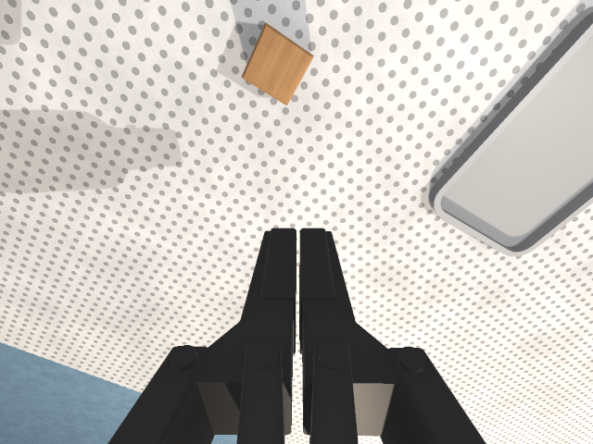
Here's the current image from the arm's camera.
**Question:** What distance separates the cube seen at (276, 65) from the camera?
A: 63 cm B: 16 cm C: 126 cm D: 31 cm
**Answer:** B

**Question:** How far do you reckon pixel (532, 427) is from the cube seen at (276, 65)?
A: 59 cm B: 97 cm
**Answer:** A

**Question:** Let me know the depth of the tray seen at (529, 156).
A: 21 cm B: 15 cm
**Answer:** A

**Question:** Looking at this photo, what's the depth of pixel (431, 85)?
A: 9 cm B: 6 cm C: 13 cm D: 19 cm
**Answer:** D

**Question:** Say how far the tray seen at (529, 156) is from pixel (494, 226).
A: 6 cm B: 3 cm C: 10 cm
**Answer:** A

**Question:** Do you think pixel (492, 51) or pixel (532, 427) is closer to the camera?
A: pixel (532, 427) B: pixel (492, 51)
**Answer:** B

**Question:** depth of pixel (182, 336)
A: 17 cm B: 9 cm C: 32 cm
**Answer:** C

